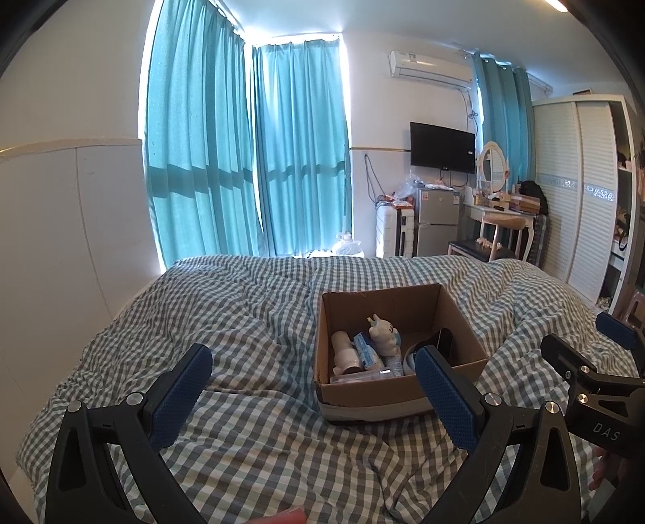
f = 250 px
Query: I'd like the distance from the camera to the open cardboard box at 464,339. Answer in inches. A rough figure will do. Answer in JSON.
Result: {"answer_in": 12}
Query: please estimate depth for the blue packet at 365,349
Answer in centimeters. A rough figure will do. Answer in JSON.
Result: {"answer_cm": 36}
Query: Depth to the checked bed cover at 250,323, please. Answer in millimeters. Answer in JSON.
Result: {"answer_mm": 441}
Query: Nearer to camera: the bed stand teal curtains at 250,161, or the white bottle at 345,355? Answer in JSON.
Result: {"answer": "white bottle"}
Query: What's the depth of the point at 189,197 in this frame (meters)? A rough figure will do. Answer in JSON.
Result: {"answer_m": 1.15}
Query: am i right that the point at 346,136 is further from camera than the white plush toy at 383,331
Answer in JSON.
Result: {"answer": true}
